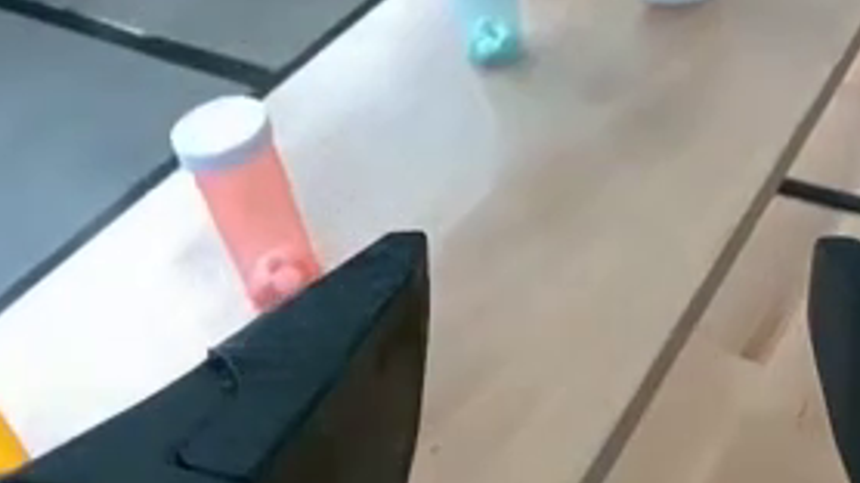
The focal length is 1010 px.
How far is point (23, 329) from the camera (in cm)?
31.3
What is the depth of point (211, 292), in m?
0.317
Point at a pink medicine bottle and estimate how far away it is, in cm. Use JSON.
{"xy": [221, 134], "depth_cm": 27.7}
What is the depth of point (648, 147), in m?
0.341
